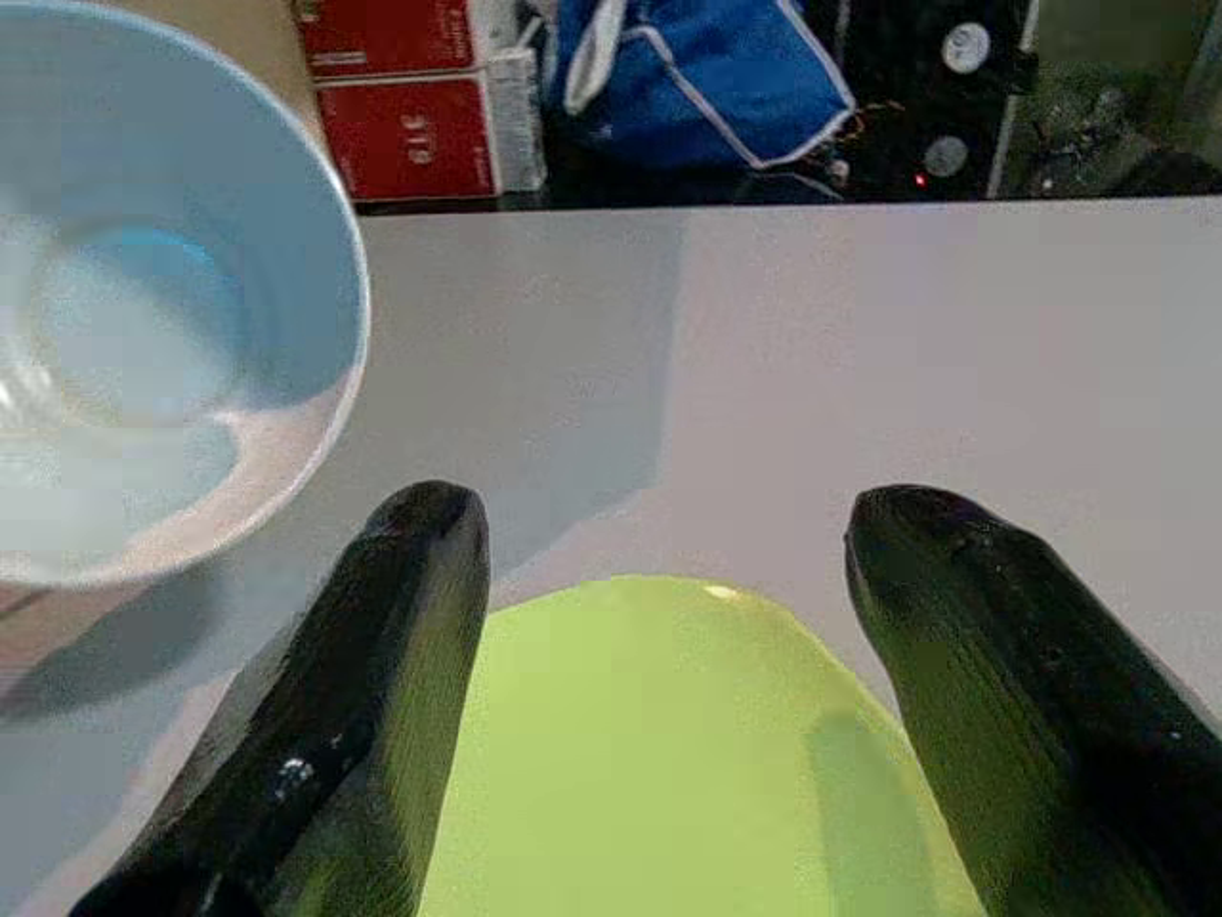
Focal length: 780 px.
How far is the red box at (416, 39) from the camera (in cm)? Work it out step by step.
True span ≈ 17.1 cm
Edges: (304, 39), (512, 39)
Apparent span = 512 − 304 = 208 px
Depth = focal length × true span ÷ apparent span = 780 × 17.1 ÷ 208 = 64.1 cm
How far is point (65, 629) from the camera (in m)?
0.288
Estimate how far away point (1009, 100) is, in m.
0.832
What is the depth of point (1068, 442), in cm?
32.3
